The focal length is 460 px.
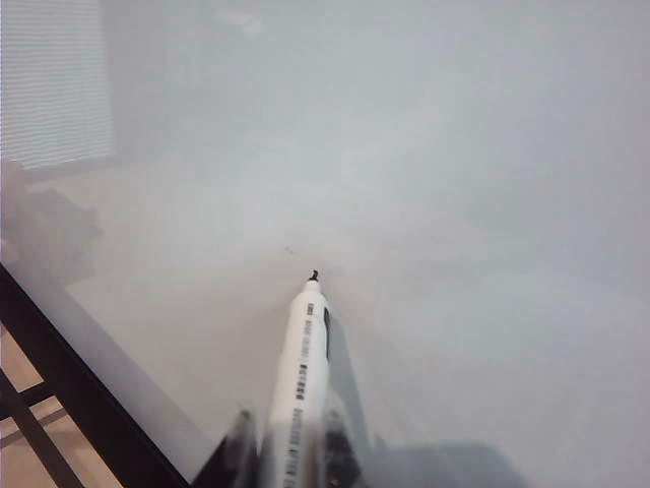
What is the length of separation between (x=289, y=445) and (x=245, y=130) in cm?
14.5

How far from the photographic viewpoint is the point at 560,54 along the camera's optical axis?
115 millimetres

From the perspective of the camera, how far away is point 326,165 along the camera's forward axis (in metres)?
0.176

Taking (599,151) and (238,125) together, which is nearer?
(599,151)

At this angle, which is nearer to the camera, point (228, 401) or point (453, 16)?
point (453, 16)

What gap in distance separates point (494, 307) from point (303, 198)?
0.086 m

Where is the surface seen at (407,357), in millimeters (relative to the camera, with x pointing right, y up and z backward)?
(29, -43, -173)

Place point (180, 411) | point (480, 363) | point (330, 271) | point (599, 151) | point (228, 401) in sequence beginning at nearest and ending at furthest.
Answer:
1. point (599, 151)
2. point (480, 363)
3. point (330, 271)
4. point (228, 401)
5. point (180, 411)

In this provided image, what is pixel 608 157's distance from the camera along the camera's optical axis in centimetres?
11.3

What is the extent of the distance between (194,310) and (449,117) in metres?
0.203

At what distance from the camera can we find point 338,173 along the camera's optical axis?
0.567 feet

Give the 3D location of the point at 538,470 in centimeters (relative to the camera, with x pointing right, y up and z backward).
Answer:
(6.7, -7.3, -14.9)

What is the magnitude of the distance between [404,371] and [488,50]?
0.114 meters

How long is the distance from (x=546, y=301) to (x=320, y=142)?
9.6 cm

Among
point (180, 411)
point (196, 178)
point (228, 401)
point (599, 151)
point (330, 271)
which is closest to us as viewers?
point (599, 151)

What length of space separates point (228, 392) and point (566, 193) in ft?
0.742

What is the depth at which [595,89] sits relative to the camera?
112mm

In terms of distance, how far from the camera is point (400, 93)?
14.8 centimetres

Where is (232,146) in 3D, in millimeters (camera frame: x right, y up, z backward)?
(-46, 44, -214)

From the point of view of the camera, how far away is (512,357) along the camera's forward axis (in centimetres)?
14.4

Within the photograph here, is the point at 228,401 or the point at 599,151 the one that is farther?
the point at 228,401

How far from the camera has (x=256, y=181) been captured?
0.207 metres

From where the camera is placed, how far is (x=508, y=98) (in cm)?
12.6
